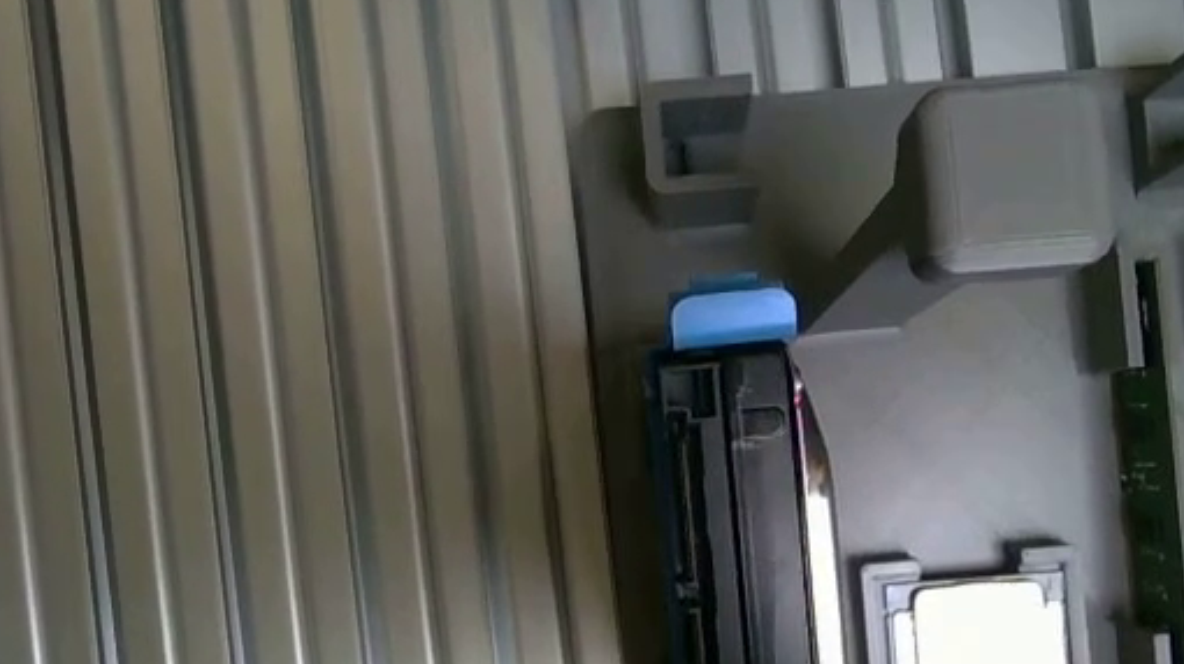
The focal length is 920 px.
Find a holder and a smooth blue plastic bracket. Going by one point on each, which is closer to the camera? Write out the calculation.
Holder: pixel (962, 465), depth ≈ 27.2 cm
Smooth blue plastic bracket: pixel (732, 319), depth ≈ 11.5 cm
Depths: 11.5 < 27.2
Closer: smooth blue plastic bracket
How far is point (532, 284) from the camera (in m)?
0.277
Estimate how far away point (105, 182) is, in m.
0.275
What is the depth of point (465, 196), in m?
0.277
